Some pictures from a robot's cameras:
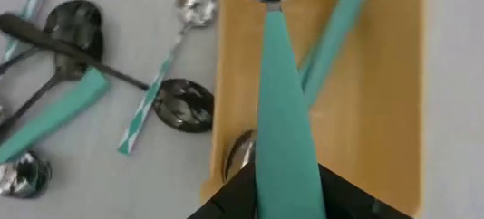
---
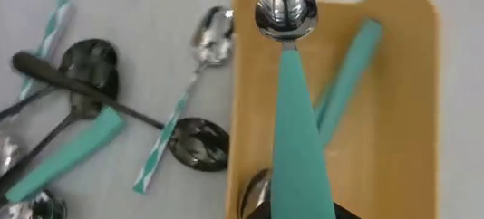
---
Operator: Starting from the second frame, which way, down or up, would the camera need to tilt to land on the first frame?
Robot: down
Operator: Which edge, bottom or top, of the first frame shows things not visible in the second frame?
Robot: bottom
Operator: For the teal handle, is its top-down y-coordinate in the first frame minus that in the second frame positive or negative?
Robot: negative
